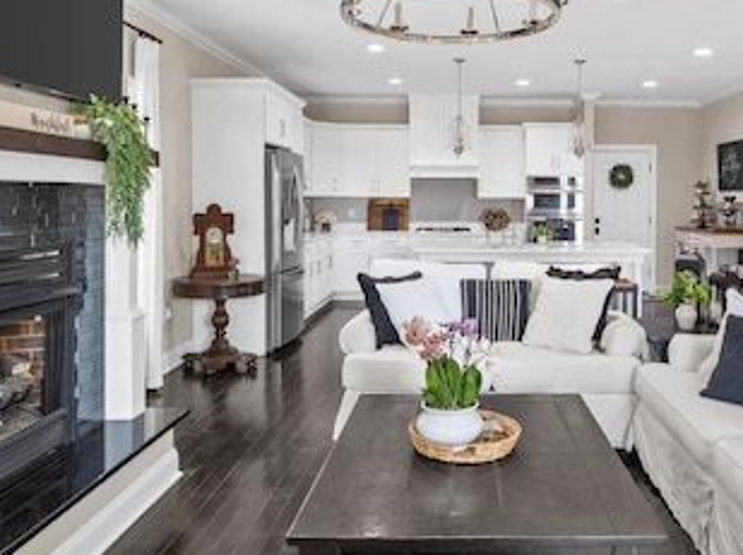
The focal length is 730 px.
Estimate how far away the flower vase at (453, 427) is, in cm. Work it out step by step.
Edges: (415, 426), (484, 426)
True size ≈ 24.5 cm
Apparent size = 484 - 415 = 69 px
Distance from the camera = focal length · true size / apparent size = 730 · 24.5 / 69 = 259.2 cm
